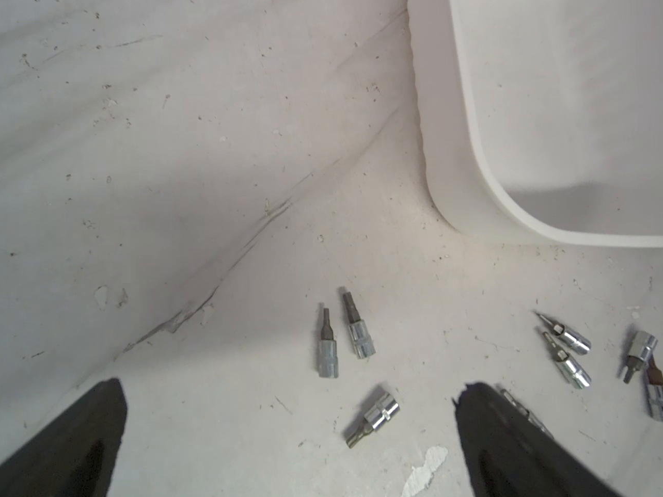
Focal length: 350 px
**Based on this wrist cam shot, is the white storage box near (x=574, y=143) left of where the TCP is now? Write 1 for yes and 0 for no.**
0

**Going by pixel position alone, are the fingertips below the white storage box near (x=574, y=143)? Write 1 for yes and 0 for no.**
1.

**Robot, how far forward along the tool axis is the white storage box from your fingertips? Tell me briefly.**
Around 19.1 centimetres to go.

